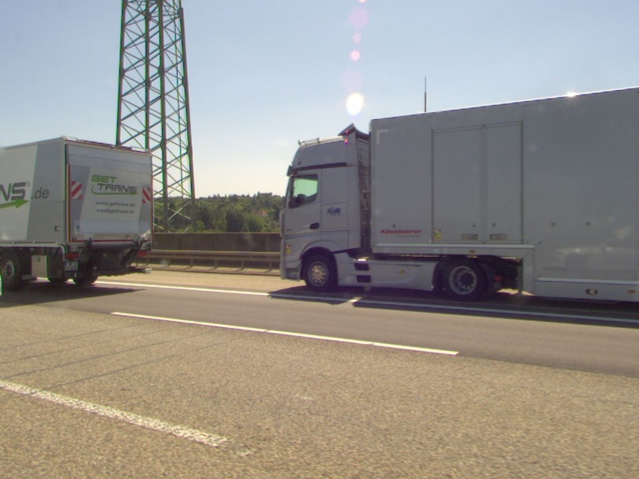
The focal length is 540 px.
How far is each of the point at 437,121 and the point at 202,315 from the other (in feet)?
20.9

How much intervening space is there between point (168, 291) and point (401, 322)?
724cm

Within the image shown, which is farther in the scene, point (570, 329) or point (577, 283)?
point (577, 283)

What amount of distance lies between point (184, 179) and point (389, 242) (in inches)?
2109

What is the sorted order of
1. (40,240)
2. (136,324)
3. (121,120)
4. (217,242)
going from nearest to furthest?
(136,324), (40,240), (217,242), (121,120)

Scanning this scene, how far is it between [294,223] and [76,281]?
7320 millimetres

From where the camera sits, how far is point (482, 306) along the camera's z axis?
11.0 m

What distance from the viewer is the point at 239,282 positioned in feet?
54.6

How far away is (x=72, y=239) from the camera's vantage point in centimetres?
1290

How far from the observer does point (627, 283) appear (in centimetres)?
988

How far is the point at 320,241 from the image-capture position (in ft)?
44.3

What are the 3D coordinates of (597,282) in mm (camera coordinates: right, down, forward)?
(5286, 775, 10154)

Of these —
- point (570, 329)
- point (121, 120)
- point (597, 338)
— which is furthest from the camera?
point (121, 120)

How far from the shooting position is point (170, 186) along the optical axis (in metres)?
63.2

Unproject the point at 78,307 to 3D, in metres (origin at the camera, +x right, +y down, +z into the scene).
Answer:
(-4.84, 1.31, 11.01)

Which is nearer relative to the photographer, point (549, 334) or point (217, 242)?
point (549, 334)

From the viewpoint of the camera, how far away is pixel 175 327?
8.75m

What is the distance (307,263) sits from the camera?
13.8m

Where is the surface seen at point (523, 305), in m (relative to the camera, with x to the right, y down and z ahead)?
(4.22, 1.31, 11.09)

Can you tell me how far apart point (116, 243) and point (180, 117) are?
48.3 metres

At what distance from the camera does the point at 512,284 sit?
1133 centimetres

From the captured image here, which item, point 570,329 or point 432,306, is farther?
point 432,306

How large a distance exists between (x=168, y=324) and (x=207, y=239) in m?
13.7
